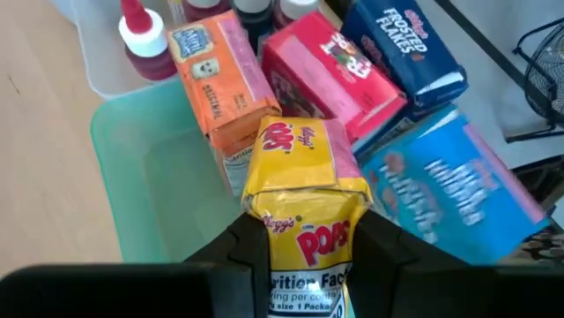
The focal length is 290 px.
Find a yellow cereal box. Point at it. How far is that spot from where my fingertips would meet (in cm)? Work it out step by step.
Where the fingertips would meet: pixel (308, 206), depth ≈ 10.9 cm
Yellow cereal box: pixel (306, 193), depth ≈ 8.1 cm
Ahead = object depth - fingertip depth = 8.1 - 10.9 = -2.8 cm
Right of the fingertips ≈ -0.3 cm
Down from the fingertips ≈ -0.8 cm
Total distance = sqrt(ahead^2 + right^2 + down^2) = sqrt((-2.8)^2 + (-0.3)^2 + (-0.8)^2) = 2.9 cm
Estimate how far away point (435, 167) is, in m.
0.153
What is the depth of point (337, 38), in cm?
15.2
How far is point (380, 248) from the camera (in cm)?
6.7
